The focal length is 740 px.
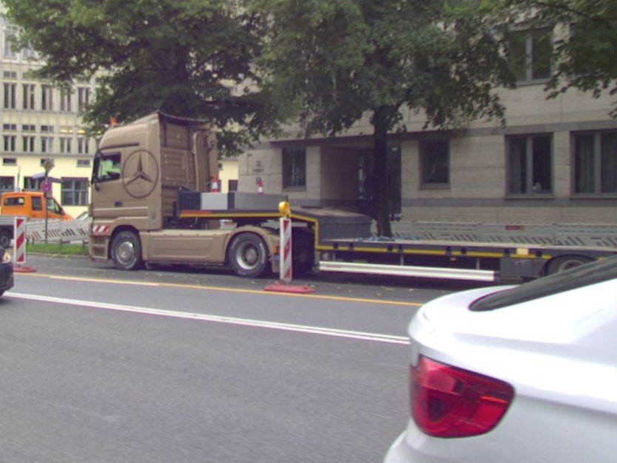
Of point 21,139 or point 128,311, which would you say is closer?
point 128,311

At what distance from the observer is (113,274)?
18905mm

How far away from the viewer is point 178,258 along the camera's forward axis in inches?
663

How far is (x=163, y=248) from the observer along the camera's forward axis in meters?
17.1

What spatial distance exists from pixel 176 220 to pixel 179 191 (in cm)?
72

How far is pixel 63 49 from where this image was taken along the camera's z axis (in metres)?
22.1

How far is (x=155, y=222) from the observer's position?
1721cm

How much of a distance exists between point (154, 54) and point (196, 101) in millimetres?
1897

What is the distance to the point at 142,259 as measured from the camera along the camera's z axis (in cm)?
1734

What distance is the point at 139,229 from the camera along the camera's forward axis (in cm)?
1744

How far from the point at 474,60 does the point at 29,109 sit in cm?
3378

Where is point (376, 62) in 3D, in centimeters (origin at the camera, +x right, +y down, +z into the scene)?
(153, -387, 1773)

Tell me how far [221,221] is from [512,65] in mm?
7853

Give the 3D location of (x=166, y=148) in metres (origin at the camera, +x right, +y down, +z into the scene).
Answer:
(-3.57, -2.03, 18.15)

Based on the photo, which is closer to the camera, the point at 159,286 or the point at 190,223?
the point at 159,286

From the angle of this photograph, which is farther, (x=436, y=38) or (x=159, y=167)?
(x=159, y=167)

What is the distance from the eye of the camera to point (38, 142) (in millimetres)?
46454

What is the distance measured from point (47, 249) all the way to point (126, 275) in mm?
10068

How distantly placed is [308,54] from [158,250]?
5.58 metres

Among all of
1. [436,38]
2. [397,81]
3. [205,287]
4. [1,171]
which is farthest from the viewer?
[1,171]

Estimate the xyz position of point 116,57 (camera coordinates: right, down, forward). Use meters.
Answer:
(-6.10, -5.40, 22.64)

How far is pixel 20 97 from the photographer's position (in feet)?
150

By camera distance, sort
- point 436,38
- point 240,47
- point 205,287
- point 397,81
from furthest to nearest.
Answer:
point 240,47, point 397,81, point 436,38, point 205,287
